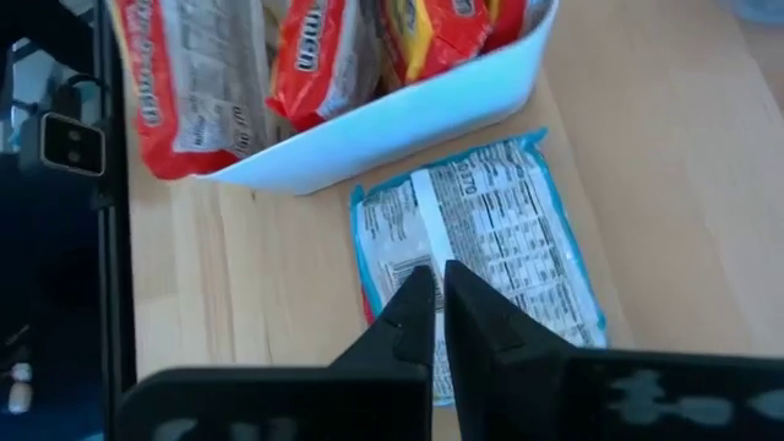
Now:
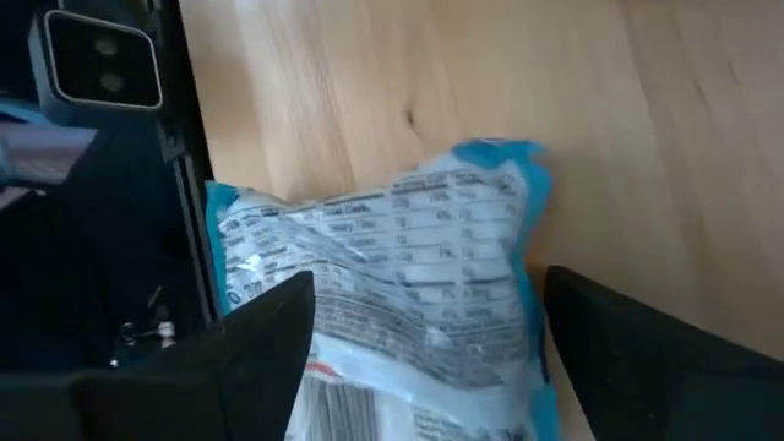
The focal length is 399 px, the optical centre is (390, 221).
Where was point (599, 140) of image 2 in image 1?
[318, 212]
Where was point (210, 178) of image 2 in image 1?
[124, 222]
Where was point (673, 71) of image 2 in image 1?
[339, 191]
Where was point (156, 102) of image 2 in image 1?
[99, 171]
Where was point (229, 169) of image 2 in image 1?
[144, 216]
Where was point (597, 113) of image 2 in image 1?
[318, 202]
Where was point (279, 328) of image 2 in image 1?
on the gripper
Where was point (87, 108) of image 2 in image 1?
[55, 169]
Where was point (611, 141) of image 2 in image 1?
[321, 212]
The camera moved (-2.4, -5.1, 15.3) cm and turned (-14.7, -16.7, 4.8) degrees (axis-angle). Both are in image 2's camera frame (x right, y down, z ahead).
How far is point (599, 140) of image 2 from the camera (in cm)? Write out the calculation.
In image 1: (318, 212)
Lens distortion: small
Corrected for the turn = (318, 212) rotated by (14.7, 16.7, -4.8) degrees = (430, 108)
Shift in x = 430 − 599 = -169 px
Pixels from centre = 430 − 390 = 40 px
Depth = (focal length × move right − pixels from centre × move ahead) ÷ shift = (399 × (-2.4) − 40 × 15.3) ÷ (-169) = (-957.6 − 612) ÷ (-169) = -1569.6 ÷ (-169) = 9.3 cm
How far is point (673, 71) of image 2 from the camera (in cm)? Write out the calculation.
In image 1: (339, 191)
Lens distortion: small
Corrected for the turn = (339, 191) rotated by (14.7, 16.7, -4.8) degrees = (450, 82)
Shift in x = 450 − 673 = -223 px
Pixels from centre = 450 − 390 = 60 px
Depth = (focal length × move right − pixels from centre × move ahead) ÷ shift = (399 × (-2.4) − 60 × 15.3) ÷ (-223) = (-957.6 − 918) ÷ (-223) = -1875.6 ÷ (-223) = 8.4 cm
